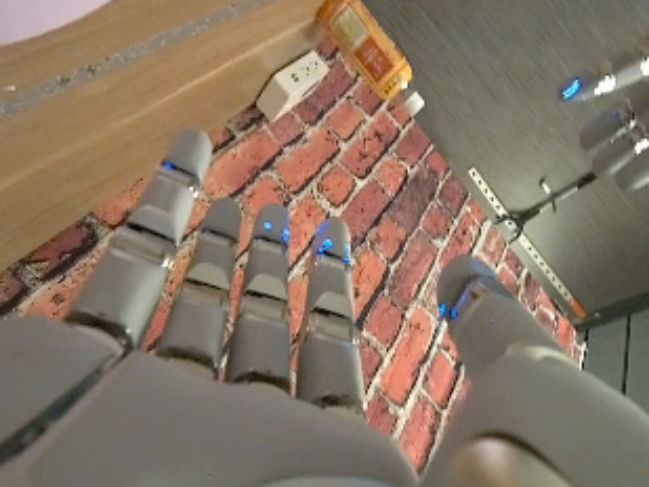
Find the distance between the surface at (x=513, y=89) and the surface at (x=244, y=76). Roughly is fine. About 165 centimeters apart.
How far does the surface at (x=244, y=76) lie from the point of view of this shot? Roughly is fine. That's 69 centimeters.
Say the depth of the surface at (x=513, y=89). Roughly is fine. That's 202 centimeters.
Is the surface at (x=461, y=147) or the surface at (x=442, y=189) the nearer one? The surface at (x=442, y=189).
